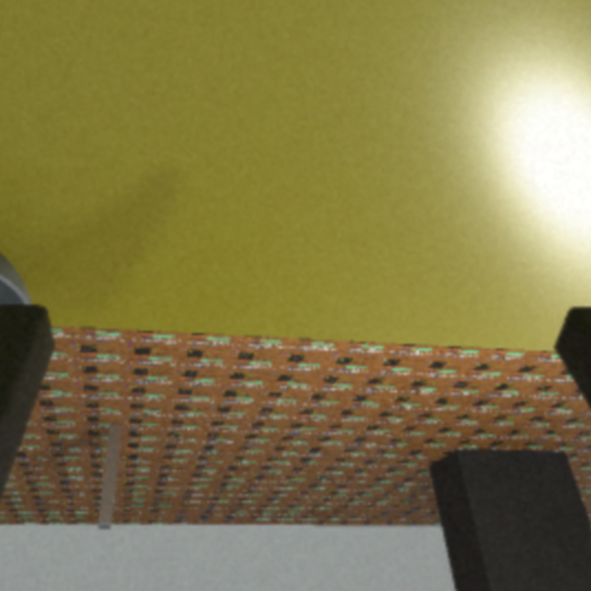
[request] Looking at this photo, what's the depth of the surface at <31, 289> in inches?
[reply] It's 13.6 inches away.
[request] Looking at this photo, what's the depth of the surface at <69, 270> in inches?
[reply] It's 12.9 inches away.
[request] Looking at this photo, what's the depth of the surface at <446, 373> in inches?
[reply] It's 87.7 inches away.
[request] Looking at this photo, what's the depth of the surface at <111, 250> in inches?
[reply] It's 12.4 inches away.
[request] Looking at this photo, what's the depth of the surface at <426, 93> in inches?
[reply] It's 9.2 inches away.
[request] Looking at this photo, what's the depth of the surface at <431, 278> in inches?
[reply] It's 14.4 inches away.
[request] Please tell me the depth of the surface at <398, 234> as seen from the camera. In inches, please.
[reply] It's about 12.7 inches away.
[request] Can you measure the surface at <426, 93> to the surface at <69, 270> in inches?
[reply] Just about 8.5 inches.
